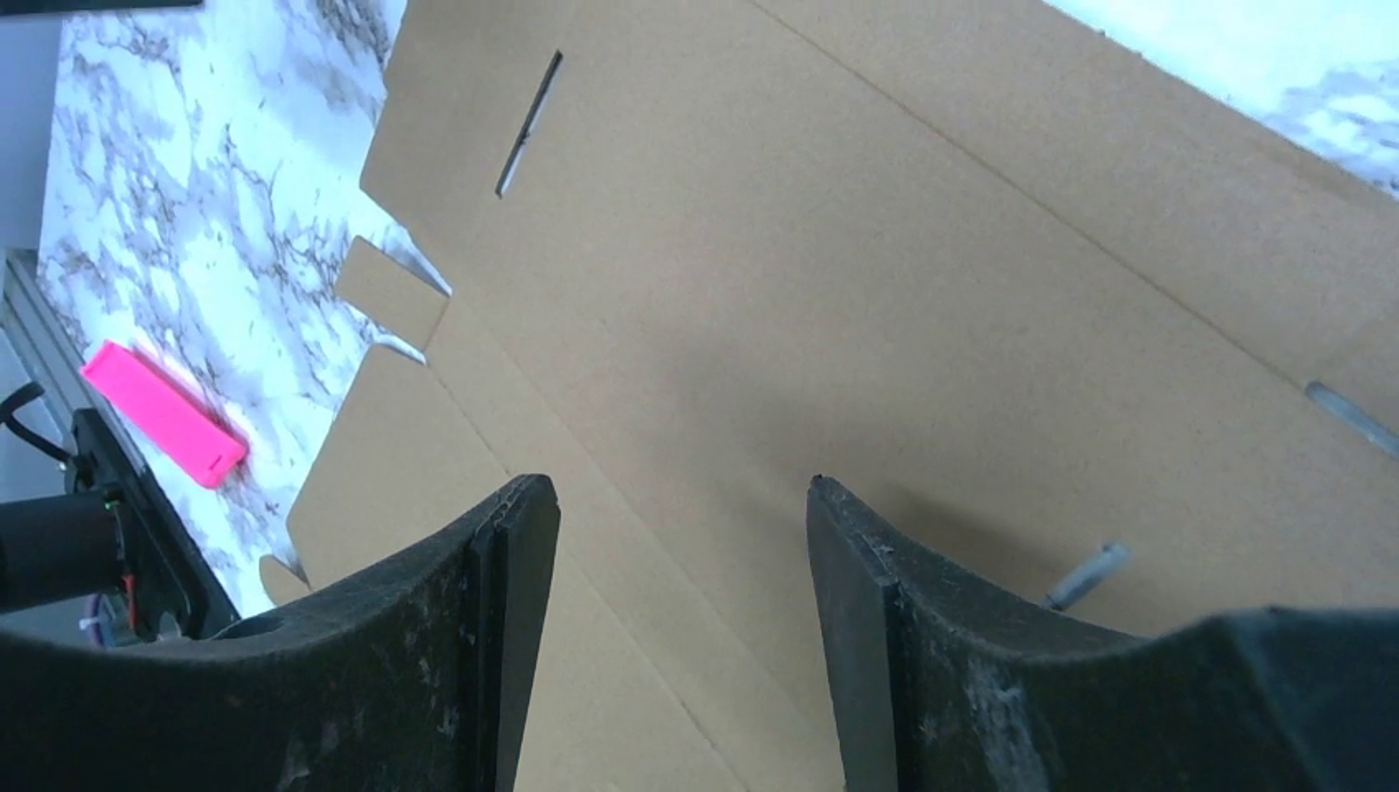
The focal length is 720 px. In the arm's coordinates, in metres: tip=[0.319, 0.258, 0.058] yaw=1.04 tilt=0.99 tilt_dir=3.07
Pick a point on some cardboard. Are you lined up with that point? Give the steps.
Cardboard: at (896, 263)
Where the gripper would land if lowered straight down: (779, 470)
Error right in the image ≈ 0.031 m
Error up in the image ≈ 0.050 m
Image right, in the arm's axes = (cos(yaw), sin(yaw)) = (cos(1.04), sin(1.04)) = (0.506, 0.862)
Image up, in the arm's axes = (-sin(yaw), cos(yaw)) = (-0.862, 0.506)
Move = error right × image right + error up × image up = 0.031 × (0.506, 0.862) + 0.050 × (-0.862, 0.506) = (-0.027, 0.052) m
Goal = tip + move = (0.319, 0.258) + (-0.027, 0.052) = (0.292, 0.310) m
Length of the move = √((-0.027)² + 0.052²) = 0.059 m
Lined up (within 0.02 m)? 0.059 ≥ 0.02, so no
